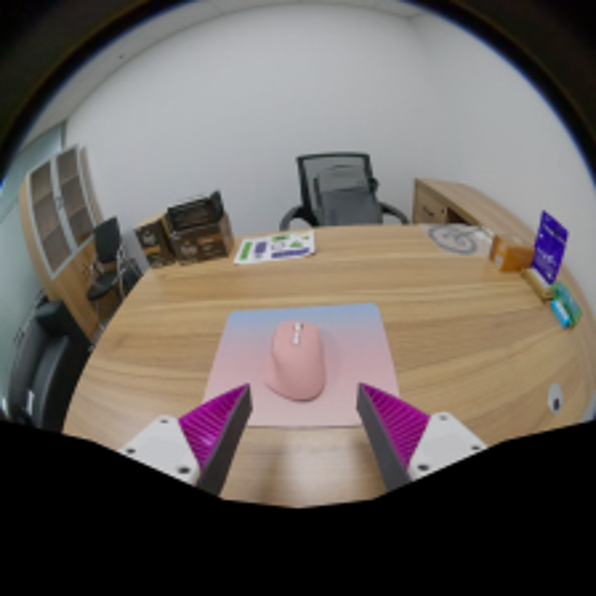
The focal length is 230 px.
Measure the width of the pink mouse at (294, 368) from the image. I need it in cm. Probably around 6.7 cm.
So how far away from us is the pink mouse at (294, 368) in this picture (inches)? About 10.8 in from the camera.
